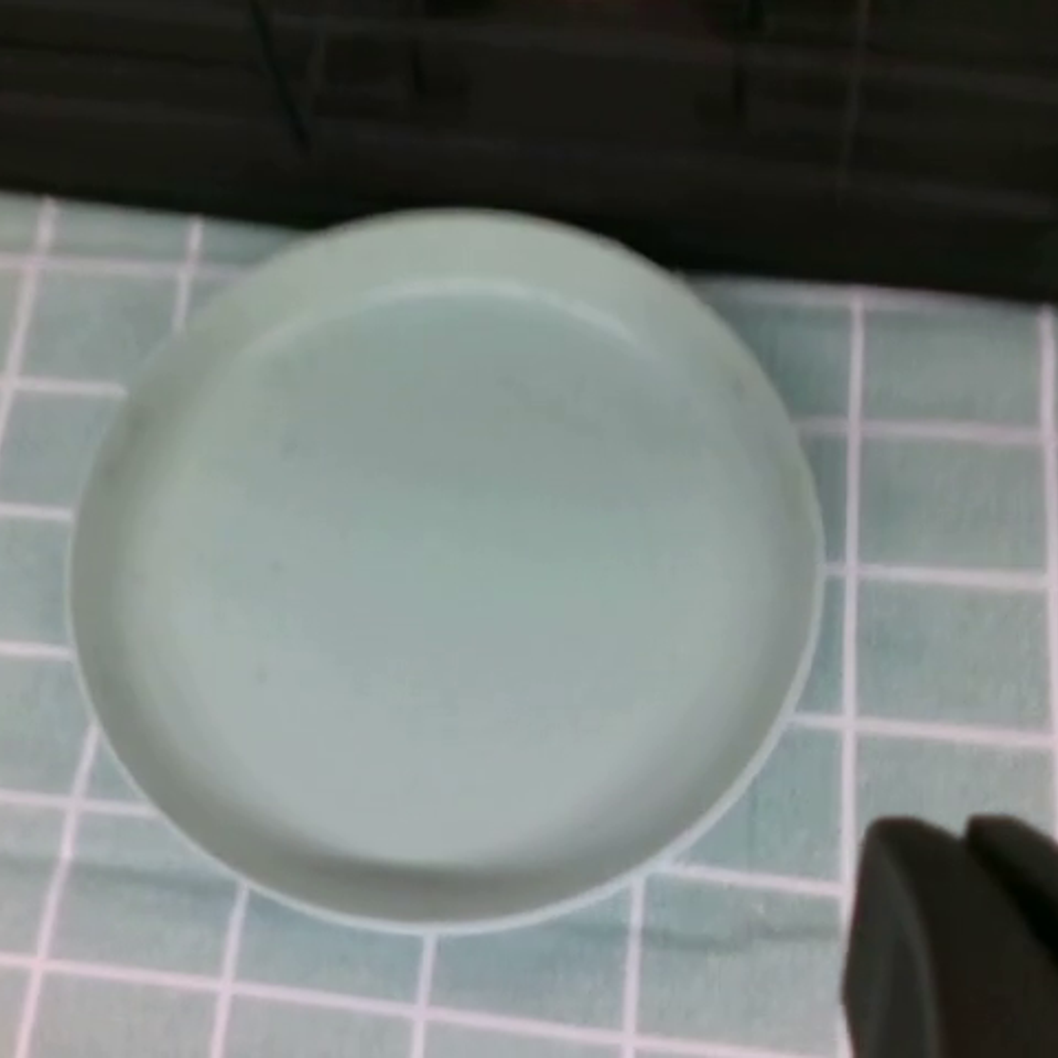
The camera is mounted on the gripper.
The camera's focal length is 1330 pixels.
the plate located at 446,552 width (real):
20 cm
the plate located at 446,552 z distance from camera:
37 cm
